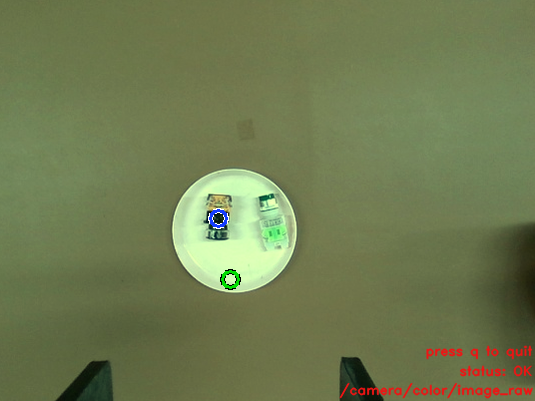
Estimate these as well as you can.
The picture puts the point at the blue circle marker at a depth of 56.7 centimeters.
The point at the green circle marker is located 43.2 centimeters from the end effector's fingertips.
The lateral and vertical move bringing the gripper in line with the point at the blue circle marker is 4.1 centimeters left and 3.1 centimeters up.
